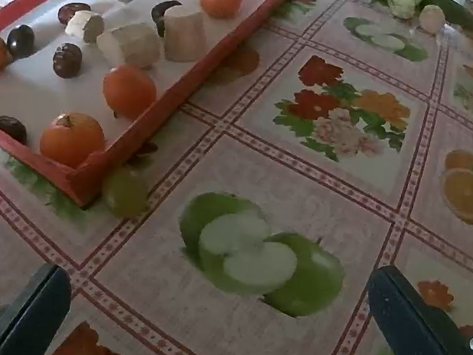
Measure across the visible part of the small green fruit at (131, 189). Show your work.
Real span ~ 2.3 cm
Edges: (110, 209), (144, 178)
Apparent span = sqrt((144 - 110)**2 + (209 - 178)**2) = 46 px
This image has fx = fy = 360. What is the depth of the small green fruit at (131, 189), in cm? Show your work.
Distance = focal length * real span / apparent span = 360 * 2.3 / 46 = 18.0 cm
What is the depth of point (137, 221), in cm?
17.7
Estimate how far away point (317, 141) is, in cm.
21.4
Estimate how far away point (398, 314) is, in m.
0.082
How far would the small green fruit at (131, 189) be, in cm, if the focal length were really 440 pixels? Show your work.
Distance = focal length * real span / apparent span = 440 * 2.3 / 46 = 22.0 cm
